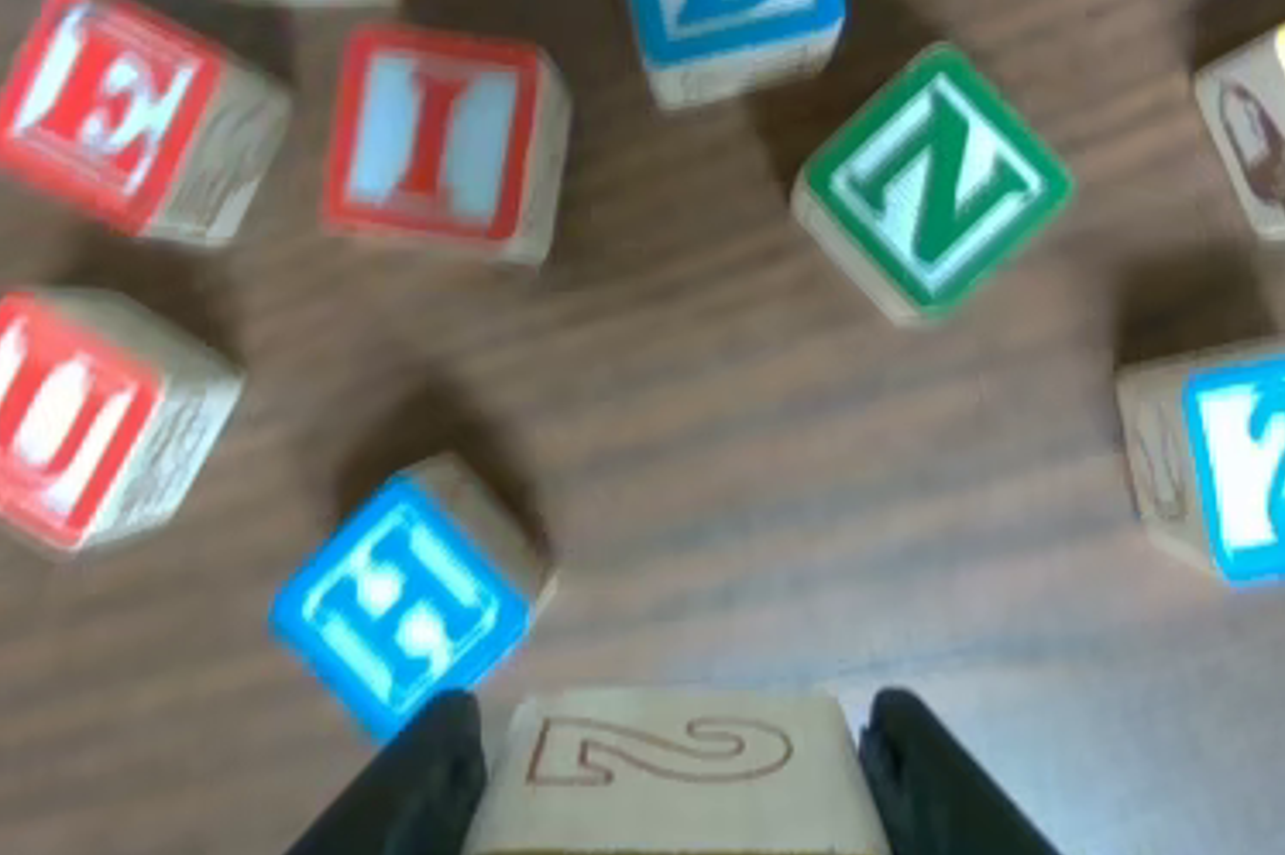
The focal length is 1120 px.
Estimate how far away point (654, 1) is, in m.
0.163
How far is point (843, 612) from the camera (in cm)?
19.3
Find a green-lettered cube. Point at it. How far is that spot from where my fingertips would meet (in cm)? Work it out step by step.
Where the fingertips would meet: pixel (642, 756), depth: about 9.5 cm
Green-lettered cube: pixel (932, 187), depth: about 16.1 cm
Ahead = object depth - fingertip depth = 16.1 - 9.5 = 6.6 cm
Right of the fingertips: about 4.1 cm
Down from the fingertips: about -5.9 cm
Distance = sqrt(ahead^2 + right^2 + down^2) = sqrt(6.6^2 + 4.1^2 + (-5.9)^2) = 9.8 cm
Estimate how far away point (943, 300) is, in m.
0.161
